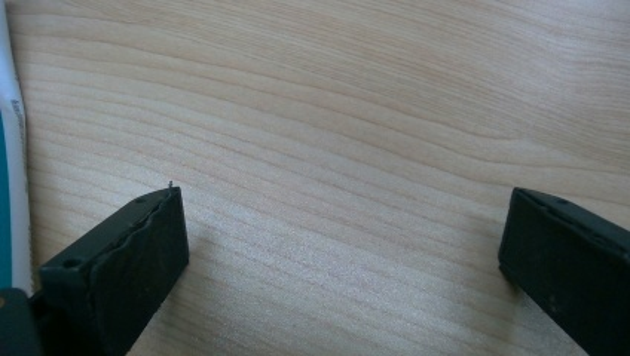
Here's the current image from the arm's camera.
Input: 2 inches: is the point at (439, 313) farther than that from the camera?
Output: Yes
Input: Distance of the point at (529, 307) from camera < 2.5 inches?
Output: No
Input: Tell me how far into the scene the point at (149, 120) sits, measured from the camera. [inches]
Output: Approximately 4.7 inches
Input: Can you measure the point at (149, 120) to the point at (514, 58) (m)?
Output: Approximately 0.150 meters
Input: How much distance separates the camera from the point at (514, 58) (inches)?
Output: Approximately 5.3 inches
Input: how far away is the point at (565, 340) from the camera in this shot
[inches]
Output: Approximately 3.6 inches
